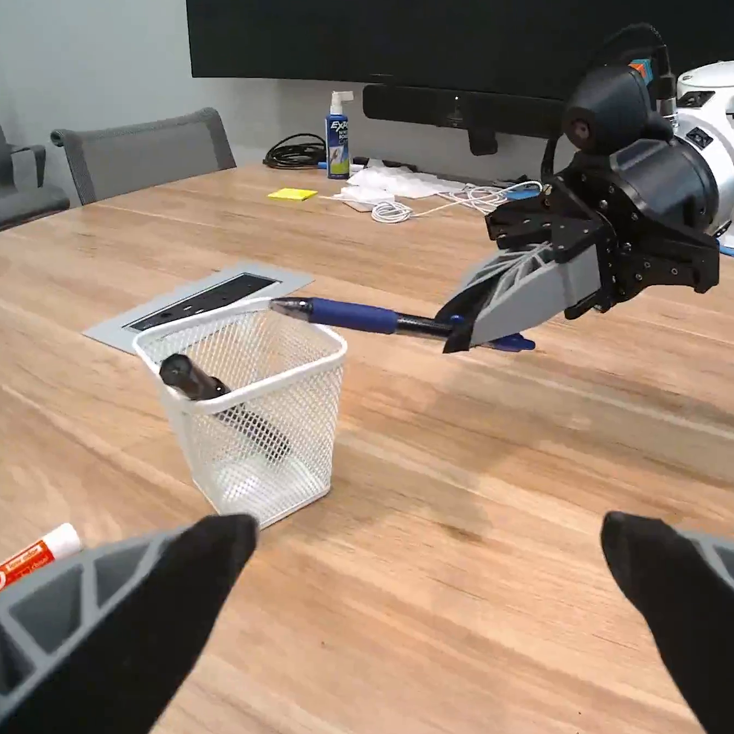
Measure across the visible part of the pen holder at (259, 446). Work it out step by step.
Actual size ≈ 13.4 cm
Edge pixels: (222, 307), (311, 501)
Apparent size = sqrt((311 - 222)^2 + (501 - 307)^2) = 213 px
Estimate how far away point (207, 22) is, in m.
1.237
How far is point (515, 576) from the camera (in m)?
0.303
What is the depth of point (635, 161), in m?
0.265
